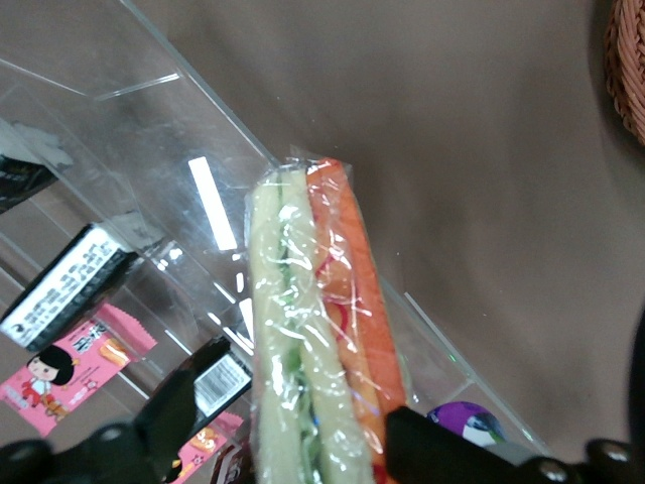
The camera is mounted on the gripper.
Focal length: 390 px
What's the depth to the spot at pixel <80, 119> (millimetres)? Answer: 174 millimetres
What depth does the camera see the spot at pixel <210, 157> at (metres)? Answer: 0.18 metres
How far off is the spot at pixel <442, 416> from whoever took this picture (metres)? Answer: 0.11 metres
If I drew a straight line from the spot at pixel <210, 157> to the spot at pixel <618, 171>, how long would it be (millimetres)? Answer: 352 millimetres
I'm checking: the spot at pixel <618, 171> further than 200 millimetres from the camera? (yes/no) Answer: Yes
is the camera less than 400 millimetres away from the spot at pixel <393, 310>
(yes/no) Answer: Yes
